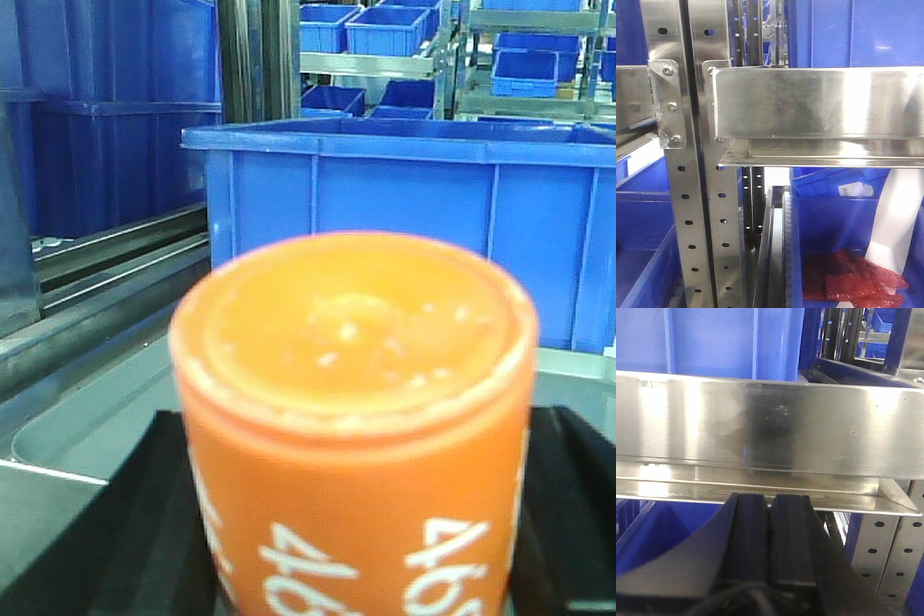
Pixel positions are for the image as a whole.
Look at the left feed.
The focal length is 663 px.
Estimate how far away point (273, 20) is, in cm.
91.2
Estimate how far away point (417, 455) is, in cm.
7.1
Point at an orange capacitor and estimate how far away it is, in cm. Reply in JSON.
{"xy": [354, 375], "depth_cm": 7.5}
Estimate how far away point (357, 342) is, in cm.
8.0
